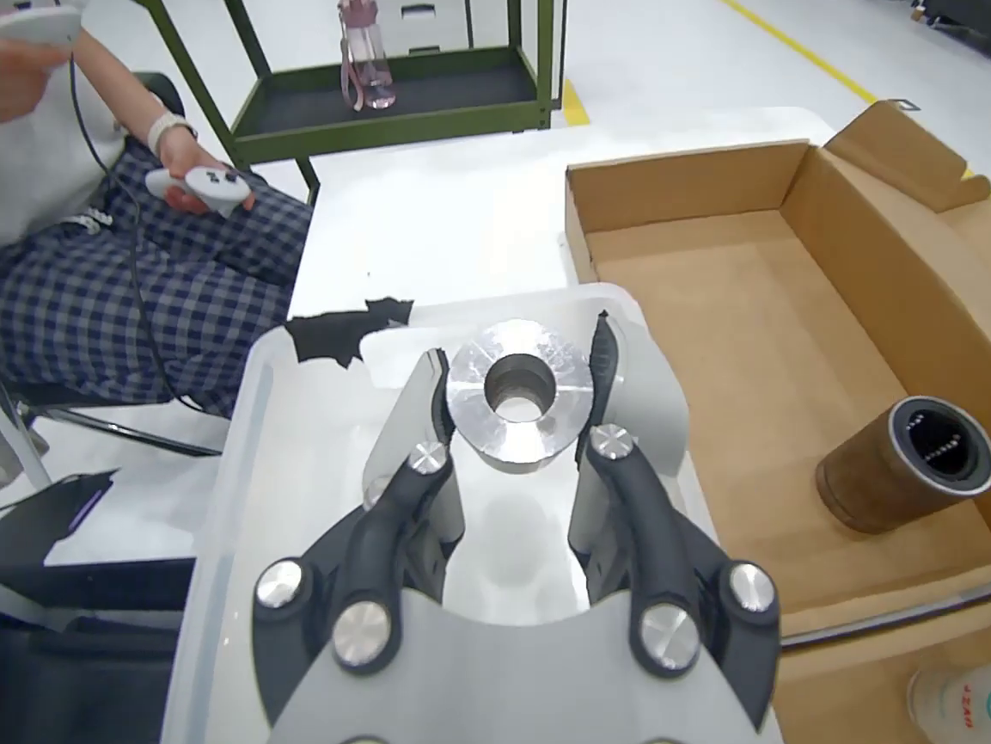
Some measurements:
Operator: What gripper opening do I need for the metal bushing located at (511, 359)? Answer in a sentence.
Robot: The true width of the metal bushing located at (511, 359) is 3.7 centimeters.
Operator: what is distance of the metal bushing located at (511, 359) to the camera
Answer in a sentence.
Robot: Seen from the camera, the metal bushing located at (511, 359) lies at a depth of 11.2 centimeters.
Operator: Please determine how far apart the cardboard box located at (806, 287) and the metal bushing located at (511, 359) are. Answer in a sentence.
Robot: A straight line from the cardboard box located at (806, 287) to the metal bushing located at (511, 359) would be 31.5 centimeters long.
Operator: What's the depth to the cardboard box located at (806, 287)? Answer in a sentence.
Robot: In this image, the depth of the cardboard box located at (806, 287) is roughly 32.2 centimeters.
